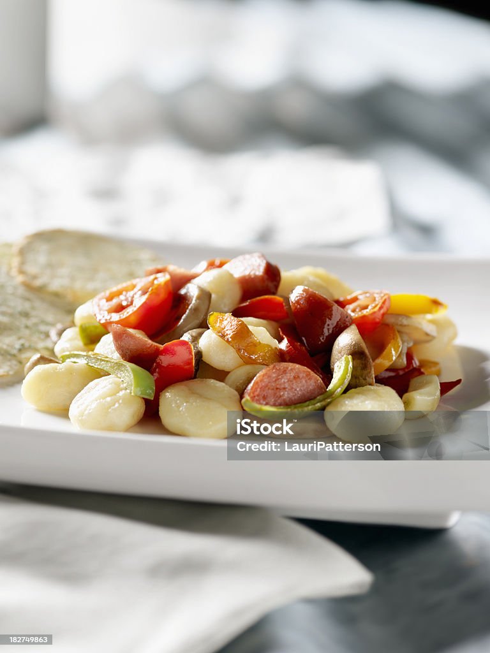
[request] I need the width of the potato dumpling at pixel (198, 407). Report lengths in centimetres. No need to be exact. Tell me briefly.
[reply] My estimate is 2cm.
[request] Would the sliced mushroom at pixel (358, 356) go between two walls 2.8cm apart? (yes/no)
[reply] Yes
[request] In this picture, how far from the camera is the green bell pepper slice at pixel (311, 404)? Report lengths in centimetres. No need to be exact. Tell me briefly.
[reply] It's roughly 43cm from the lens.
